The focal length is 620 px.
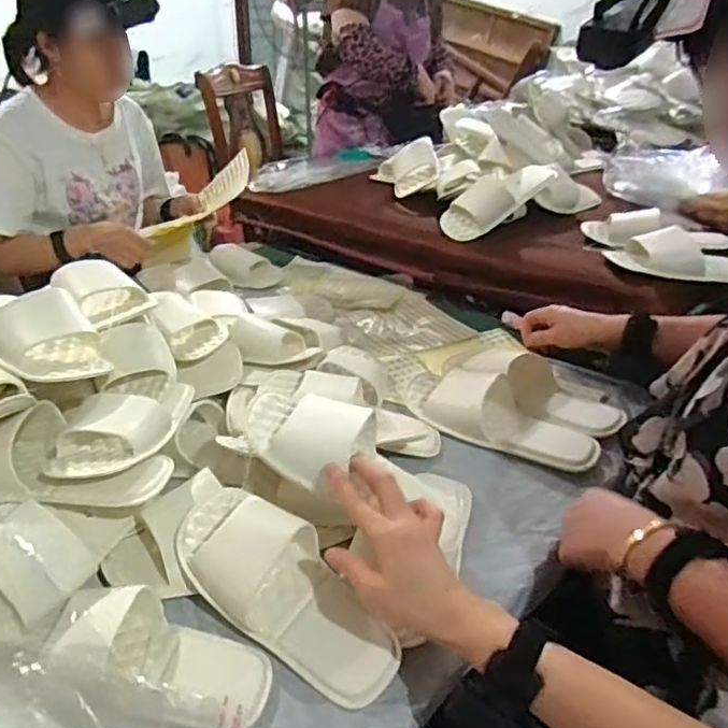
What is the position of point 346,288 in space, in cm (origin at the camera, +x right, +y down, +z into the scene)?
(-3.5, -13.2, 111.7)

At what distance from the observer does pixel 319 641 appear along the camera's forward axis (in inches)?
20.11

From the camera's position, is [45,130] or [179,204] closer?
[45,130]

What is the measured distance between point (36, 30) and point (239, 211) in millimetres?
489

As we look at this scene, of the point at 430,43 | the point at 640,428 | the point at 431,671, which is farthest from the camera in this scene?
the point at 430,43

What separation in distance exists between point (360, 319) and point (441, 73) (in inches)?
38.27

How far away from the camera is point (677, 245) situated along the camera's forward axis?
0.94 metres

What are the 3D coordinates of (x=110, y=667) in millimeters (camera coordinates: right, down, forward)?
(-197, 235, 449)

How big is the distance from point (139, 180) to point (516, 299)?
790mm

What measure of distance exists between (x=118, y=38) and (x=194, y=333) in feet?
1.78

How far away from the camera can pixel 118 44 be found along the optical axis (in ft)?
3.32

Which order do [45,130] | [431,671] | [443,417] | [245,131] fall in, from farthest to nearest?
[245,131]
[45,130]
[443,417]
[431,671]

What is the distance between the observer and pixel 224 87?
187.8 cm

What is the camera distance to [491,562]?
619mm

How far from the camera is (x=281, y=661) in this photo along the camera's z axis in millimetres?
503

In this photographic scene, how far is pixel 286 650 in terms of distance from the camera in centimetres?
50.6

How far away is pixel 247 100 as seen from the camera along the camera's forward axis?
196.3 centimetres

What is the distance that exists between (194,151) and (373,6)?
59.2 cm

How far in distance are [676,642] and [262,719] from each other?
39.1cm

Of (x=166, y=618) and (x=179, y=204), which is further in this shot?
(x=179, y=204)

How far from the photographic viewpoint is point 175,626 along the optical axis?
52.7 cm

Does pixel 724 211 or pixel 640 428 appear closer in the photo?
pixel 640 428

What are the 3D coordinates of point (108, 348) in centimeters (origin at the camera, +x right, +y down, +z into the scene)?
(-28.5, -1.6, 66.3)
